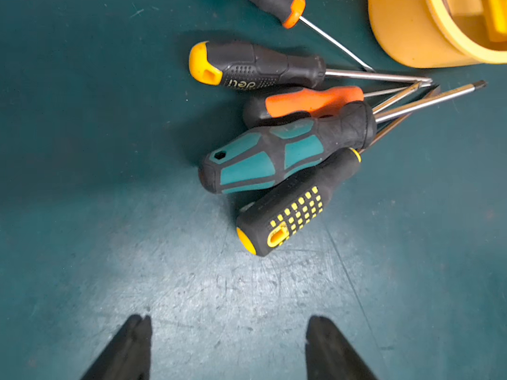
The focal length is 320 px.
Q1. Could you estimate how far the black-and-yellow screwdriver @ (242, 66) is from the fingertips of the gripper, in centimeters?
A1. 13.4 cm.

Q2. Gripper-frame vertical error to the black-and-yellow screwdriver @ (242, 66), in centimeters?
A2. Up: 4.9 cm.

